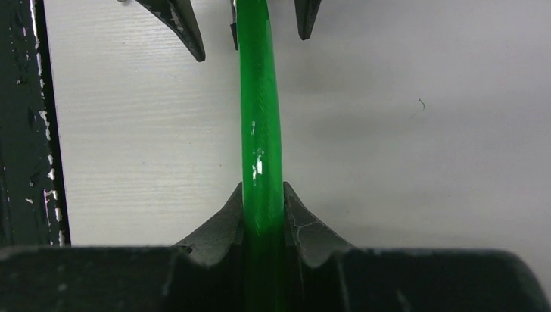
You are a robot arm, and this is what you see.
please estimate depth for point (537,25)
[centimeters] 28.3 cm
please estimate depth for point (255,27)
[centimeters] 13.2 cm
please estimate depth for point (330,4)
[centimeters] 26.7 cm
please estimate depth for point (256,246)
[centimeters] 10.8 cm
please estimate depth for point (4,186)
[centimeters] 26.2 cm
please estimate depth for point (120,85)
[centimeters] 26.2 cm
